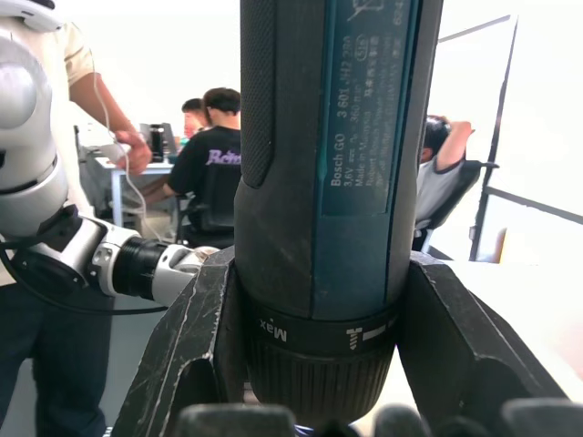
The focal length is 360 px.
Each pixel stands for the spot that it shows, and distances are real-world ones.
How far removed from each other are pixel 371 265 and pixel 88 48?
957 millimetres

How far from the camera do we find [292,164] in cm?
6.3

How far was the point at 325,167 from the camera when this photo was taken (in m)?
0.061

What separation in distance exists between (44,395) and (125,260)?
785 mm

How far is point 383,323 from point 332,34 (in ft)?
0.184

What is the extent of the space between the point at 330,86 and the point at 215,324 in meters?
0.044

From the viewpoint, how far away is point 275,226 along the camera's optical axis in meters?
0.067

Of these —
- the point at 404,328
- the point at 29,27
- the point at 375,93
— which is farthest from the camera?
the point at 29,27

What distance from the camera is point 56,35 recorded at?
0.698m

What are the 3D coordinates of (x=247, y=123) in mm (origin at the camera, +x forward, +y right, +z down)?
(67, -8, -17)

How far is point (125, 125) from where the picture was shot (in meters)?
0.865

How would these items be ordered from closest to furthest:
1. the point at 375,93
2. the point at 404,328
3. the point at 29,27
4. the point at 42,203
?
the point at 375,93 → the point at 404,328 → the point at 42,203 → the point at 29,27

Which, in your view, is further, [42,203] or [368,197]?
[42,203]

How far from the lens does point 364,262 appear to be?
0.219ft

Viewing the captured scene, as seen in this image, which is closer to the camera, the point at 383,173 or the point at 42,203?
the point at 383,173

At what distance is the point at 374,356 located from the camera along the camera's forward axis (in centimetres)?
7.8

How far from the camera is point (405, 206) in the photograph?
68 mm

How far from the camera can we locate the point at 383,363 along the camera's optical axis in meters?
0.082

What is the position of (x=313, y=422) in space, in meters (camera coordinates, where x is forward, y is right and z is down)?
(0.084, 0.005, 0.049)

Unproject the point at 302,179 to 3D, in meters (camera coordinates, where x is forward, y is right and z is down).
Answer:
(0.062, 0.002, -0.006)

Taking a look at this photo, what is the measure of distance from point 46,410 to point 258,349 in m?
1.090

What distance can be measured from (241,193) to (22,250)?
33.6cm

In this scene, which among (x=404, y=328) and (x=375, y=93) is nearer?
(x=375, y=93)
